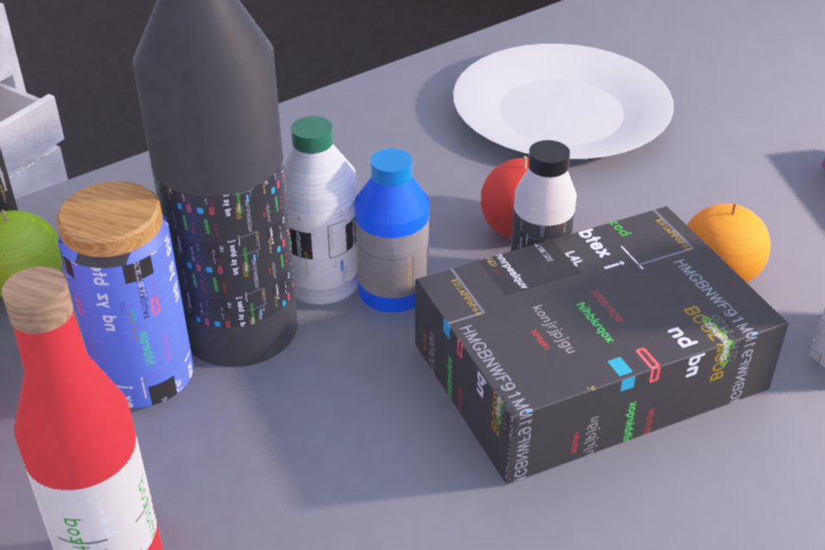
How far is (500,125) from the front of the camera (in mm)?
1054

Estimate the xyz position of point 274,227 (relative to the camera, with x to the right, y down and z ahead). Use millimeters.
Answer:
(-94, -33, 761)

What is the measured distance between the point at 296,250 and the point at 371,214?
0.229 feet

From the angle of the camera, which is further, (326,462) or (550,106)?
(550,106)

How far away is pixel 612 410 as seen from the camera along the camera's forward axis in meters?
0.733

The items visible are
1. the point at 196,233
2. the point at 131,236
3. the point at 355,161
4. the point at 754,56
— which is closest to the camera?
the point at 131,236

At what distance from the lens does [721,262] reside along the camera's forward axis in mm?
808

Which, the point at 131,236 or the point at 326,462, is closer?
the point at 131,236

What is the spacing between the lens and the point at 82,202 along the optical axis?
717mm

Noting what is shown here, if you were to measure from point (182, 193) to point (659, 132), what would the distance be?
48.9cm

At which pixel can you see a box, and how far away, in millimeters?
(593, 339), 745 millimeters

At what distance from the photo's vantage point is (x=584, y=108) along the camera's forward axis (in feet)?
3.558

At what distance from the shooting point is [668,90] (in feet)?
3.547

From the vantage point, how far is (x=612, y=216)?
0.959 m

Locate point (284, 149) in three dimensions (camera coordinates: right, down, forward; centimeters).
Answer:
(-12.0, -11.7, 103.8)

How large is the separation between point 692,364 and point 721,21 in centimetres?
61.6

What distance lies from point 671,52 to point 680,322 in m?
0.505

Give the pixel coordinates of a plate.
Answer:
(564, 99)

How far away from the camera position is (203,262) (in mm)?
756
